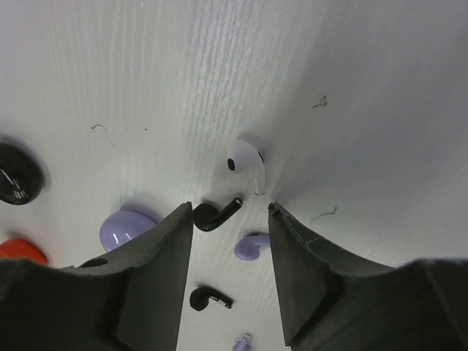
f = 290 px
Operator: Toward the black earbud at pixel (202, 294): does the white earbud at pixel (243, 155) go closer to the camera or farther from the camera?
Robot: farther
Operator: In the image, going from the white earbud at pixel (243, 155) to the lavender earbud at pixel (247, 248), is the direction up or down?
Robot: down
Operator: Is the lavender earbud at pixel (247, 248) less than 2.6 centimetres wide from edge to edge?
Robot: Yes.
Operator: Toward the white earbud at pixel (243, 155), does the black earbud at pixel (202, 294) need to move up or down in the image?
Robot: up
